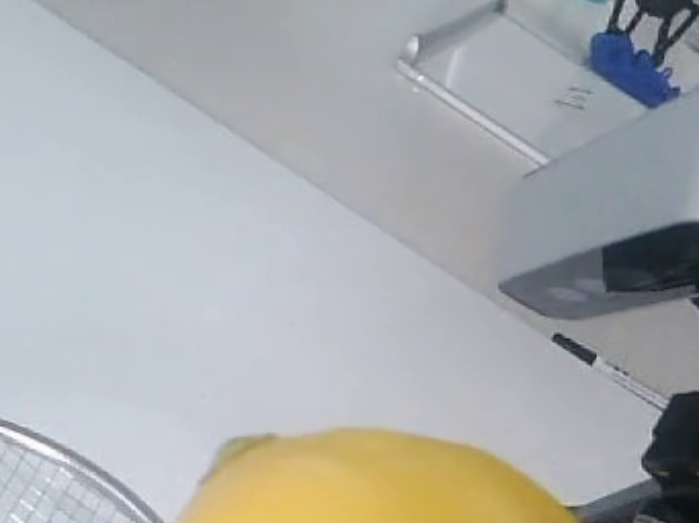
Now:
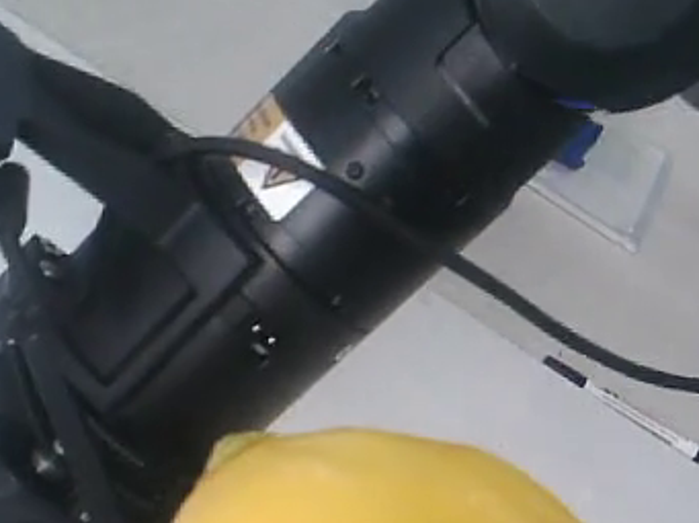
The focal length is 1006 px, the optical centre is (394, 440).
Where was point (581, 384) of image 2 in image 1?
[590, 361]
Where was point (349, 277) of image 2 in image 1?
moved
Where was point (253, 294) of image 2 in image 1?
moved
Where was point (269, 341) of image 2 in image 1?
moved
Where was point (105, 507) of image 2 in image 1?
moved
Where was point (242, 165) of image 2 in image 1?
moved
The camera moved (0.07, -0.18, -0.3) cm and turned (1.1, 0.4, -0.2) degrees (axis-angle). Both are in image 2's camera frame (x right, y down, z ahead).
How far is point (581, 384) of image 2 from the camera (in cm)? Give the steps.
Same point in image 1: (590, 361)
Lens distortion: small
With the camera's turn undone = (590, 361) rotated by (-1.1, -0.4, 0.2) degrees = (583, 381)
Parallax in y = 381 - 384 = -3 px, too small to triangulate
Depth ≈ 76.1 cm
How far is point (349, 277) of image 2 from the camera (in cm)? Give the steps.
Same point in image 1: it moved, so can't triangulate
Depth ≈ 22.8 cm
